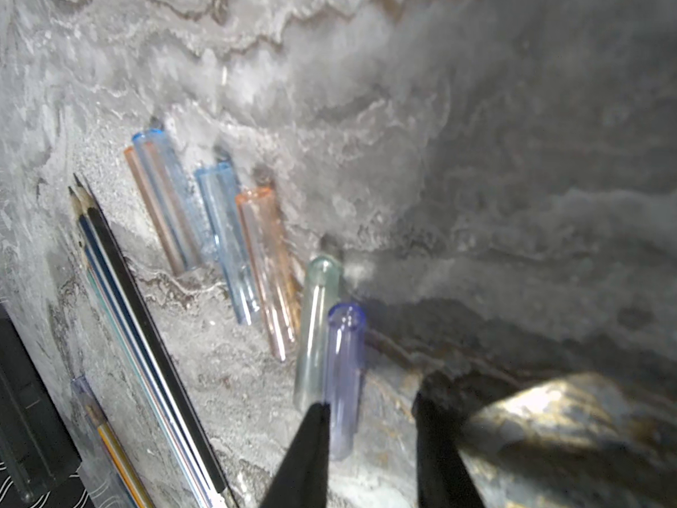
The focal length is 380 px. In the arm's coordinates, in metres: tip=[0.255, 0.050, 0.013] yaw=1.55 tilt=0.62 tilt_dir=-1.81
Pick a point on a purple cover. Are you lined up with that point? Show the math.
Purple cover: pixel (345, 379)
Spot straight below the gripper: (399, 405)
Offset right in the picture ≈ -0.016 m
Offset up in the picture ≈ 0.002 m
Picture right, in the arm's axes = (cos(yaw), sin(yaw)) = (cos(1.55), sin(1.55)) = (0.021, 1.000)
Picture up, in the arm's axes = (-sin(yaw), cos(yaw)) = (-1.000, 0.021)
Move = offset right × picture right + offset up × picture up = -0.016 × (0.021, 1.000) + 0.002 × (-1.000, 0.021) = (-0.002, -0.016) m
Target = tip + move = (0.255, 0.050) + (-0.002, -0.016) = (0.253, 0.034) m
Distance to move = √((-0.002)² + (-0.016)²) = 0.016 m
Lined up (within 0.02 m)? 0.016 < 0.02, so yes
